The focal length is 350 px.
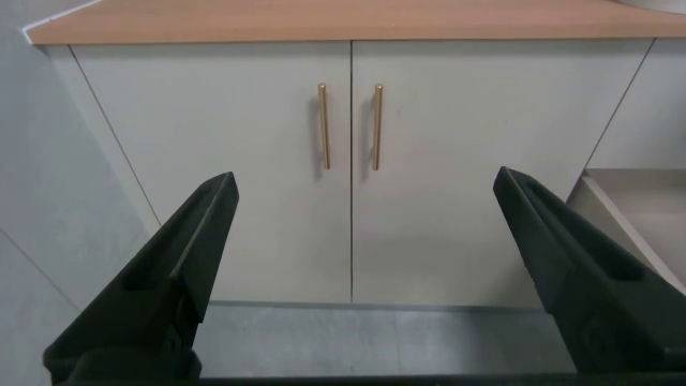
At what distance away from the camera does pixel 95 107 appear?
0.536m

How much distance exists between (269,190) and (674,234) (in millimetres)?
807

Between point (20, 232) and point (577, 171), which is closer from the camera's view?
point (20, 232)

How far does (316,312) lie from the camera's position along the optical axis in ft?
3.194

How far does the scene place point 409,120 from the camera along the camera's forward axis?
0.531 m

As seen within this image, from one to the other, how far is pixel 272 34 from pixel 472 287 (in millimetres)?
690

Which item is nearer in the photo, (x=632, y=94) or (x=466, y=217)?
(x=632, y=94)

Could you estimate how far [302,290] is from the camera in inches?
33.38

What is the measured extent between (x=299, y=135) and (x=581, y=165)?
1.545ft

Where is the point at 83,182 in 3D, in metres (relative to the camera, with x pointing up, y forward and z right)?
(0.029, 0.555, -0.426)

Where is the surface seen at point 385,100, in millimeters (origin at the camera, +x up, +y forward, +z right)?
(147, 510, 61)

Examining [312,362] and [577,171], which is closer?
[577,171]

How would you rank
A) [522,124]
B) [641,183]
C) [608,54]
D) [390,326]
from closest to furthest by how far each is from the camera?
[608,54] < [522,124] < [641,183] < [390,326]

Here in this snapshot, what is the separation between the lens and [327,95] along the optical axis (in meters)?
0.508

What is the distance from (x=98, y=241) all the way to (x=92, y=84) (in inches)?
10.41

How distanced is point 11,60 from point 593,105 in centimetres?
80.5

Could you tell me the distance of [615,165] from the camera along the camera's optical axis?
0.571 metres

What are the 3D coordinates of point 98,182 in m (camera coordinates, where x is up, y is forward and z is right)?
(0.030, 0.586, -0.423)

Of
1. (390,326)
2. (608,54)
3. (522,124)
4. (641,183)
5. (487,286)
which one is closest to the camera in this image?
(608,54)

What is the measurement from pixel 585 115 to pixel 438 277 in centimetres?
44.1

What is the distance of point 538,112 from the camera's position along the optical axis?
0.512 metres

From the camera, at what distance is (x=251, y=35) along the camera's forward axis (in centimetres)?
44.5

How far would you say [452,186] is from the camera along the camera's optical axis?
0.615m
